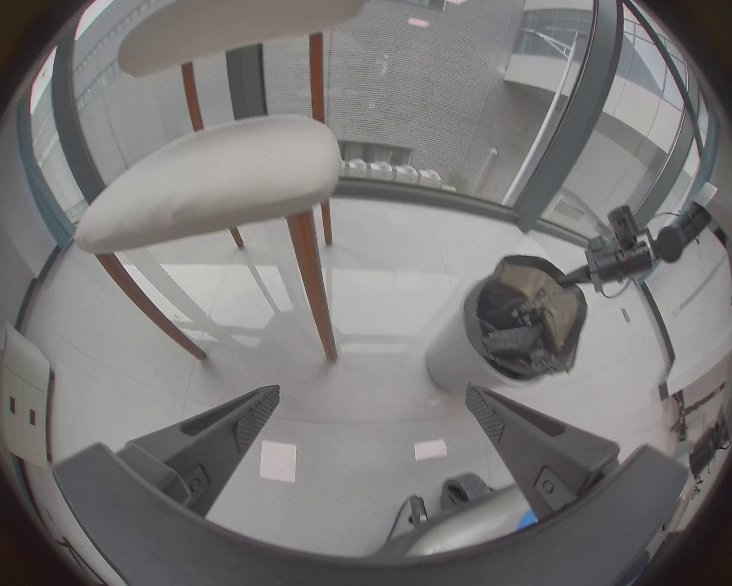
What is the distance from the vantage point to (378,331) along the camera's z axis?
1.727 ft

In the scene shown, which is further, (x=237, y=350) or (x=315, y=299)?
(x=237, y=350)

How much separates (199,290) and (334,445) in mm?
580

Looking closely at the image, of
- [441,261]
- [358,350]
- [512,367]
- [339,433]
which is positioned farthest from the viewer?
[441,261]

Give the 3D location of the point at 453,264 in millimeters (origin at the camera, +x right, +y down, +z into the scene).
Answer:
(320, -107, 697)

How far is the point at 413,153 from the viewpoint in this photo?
73.4cm

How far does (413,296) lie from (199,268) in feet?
2.33

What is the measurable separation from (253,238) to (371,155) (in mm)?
594

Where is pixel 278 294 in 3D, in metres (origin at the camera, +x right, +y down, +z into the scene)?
(-0.253, 0.002, 0.538)

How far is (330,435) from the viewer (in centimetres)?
38.5

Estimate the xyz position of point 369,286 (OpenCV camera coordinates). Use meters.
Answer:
(0.008, -0.020, 0.594)

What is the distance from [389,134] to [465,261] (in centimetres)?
59.6

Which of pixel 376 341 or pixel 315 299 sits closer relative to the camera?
pixel 315 299

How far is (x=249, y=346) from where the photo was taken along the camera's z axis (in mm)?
459

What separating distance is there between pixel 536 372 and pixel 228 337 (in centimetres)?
67.3

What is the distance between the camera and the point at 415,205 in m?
0.86

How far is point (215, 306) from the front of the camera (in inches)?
19.21

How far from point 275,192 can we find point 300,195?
0.02 metres

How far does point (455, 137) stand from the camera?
65.7 centimetres

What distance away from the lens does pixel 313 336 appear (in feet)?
1.64

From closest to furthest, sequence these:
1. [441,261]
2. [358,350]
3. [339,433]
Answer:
[339,433]
[358,350]
[441,261]

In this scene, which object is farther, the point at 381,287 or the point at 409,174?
the point at 409,174

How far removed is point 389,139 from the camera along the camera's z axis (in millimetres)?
685
